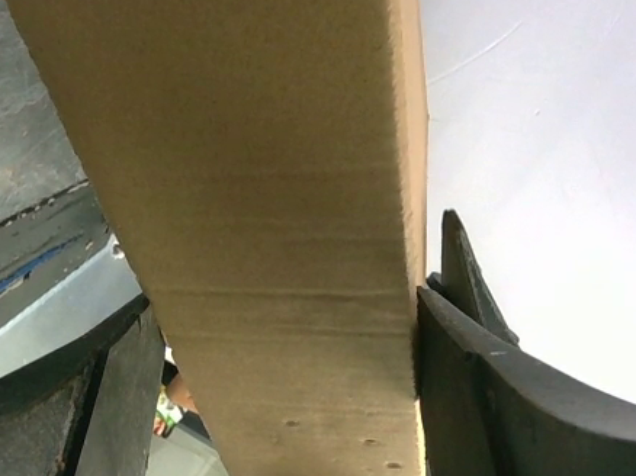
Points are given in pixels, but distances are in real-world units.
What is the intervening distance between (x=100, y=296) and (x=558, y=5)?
67.9cm

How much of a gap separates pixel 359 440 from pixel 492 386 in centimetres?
8.0

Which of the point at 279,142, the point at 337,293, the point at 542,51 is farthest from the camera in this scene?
the point at 542,51

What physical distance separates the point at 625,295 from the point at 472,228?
242mm

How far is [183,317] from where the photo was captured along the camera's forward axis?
13.5 cm

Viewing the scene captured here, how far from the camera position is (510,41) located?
0.755 metres

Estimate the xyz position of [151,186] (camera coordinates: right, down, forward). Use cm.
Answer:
(-3.2, -1.0, 10.9)

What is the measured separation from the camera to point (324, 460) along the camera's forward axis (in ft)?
0.555

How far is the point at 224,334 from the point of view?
0.138m

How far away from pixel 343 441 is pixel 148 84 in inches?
4.41

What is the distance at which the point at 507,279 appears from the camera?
0.865 metres

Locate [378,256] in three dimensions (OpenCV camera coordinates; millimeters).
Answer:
(12, 4, 114)

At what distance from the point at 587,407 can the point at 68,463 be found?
71 mm

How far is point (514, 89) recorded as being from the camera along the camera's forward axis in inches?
30.46

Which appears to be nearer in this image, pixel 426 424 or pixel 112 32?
pixel 112 32

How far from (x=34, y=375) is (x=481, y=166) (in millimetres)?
790

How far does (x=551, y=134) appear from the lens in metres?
0.786

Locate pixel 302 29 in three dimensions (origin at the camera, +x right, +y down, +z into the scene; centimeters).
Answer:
(-0.2, -3.2, 8.5)

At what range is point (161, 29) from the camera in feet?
0.289

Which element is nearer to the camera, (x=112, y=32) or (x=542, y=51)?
(x=112, y=32)

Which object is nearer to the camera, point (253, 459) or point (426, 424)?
point (426, 424)

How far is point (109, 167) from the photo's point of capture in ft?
0.353

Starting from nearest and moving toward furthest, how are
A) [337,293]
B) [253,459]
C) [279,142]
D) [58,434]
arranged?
1. [58,434]
2. [279,142]
3. [337,293]
4. [253,459]
